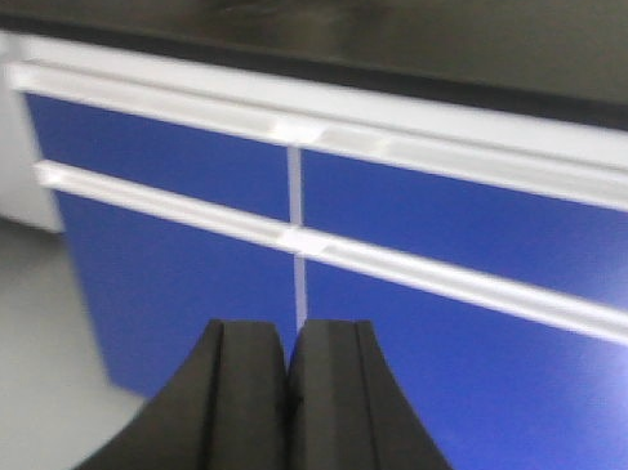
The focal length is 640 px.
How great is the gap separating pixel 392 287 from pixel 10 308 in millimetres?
1039

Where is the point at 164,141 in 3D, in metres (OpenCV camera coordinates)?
(-0.174, -0.109, 0.730)

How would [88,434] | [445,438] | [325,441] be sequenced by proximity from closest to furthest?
[325,441] → [445,438] → [88,434]

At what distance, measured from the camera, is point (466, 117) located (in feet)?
1.755

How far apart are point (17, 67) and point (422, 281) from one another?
1.783 ft

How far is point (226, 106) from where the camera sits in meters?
0.638

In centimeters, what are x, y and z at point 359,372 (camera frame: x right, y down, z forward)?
(0.7, 2.1, 10.1)

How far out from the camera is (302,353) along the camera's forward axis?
10.6 cm

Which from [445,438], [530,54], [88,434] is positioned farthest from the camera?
[88,434]

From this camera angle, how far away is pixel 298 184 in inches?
27.12

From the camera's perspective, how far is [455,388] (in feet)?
2.449

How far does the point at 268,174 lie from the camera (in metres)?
0.695

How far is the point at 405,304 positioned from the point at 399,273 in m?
0.044

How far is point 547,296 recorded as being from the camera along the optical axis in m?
0.602

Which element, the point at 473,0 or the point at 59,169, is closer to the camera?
the point at 473,0

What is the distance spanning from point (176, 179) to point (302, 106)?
9.40 inches

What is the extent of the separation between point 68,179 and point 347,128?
0.451 metres

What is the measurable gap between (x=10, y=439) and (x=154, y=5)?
0.859 meters

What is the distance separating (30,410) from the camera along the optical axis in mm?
1223

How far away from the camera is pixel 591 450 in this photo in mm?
719

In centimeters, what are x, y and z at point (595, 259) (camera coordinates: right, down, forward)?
(24.7, 2.1, 57.4)

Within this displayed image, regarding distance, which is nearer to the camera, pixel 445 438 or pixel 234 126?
pixel 234 126
